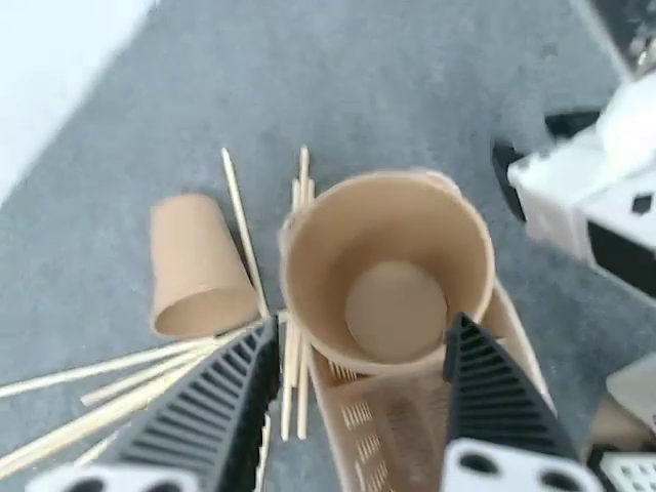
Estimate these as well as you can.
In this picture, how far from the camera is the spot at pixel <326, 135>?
Looks like 33.9 cm.

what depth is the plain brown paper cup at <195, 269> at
It's 31.7 cm away.

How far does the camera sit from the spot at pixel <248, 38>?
That's 36.1 cm.

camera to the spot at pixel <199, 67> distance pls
36.0 cm.

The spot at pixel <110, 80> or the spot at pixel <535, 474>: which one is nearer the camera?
The closer one is the spot at pixel <535, 474>.

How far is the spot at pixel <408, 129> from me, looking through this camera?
Its depth is about 33.3 cm.

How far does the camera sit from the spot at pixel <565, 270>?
I'd say 30.7 cm.

